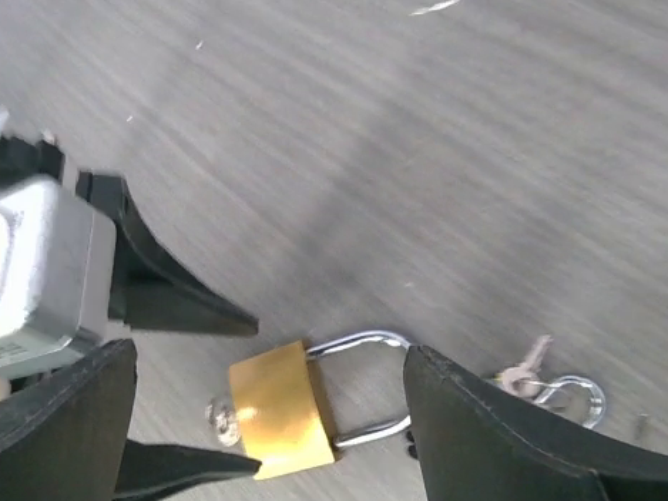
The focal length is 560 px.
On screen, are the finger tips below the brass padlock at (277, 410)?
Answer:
No
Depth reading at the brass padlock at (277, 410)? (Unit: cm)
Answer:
Approximately 29.9 centimetres
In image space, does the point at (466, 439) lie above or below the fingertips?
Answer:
Below
